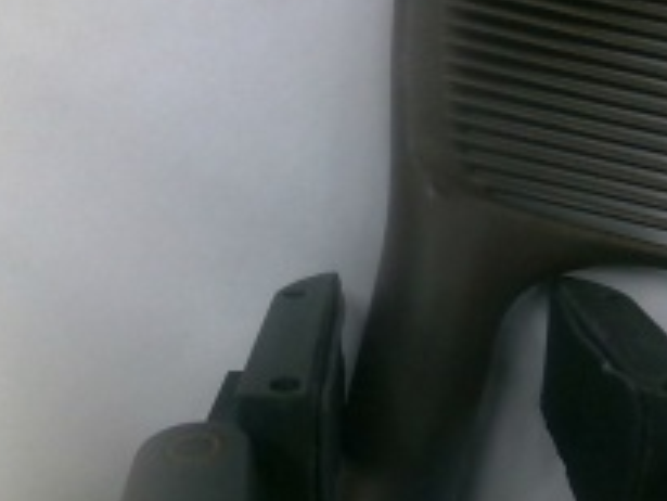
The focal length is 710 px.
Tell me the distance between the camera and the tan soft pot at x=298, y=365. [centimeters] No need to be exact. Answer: Not found.
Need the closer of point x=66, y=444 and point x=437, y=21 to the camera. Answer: Point x=437, y=21.
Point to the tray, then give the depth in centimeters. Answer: Can't see any tray.
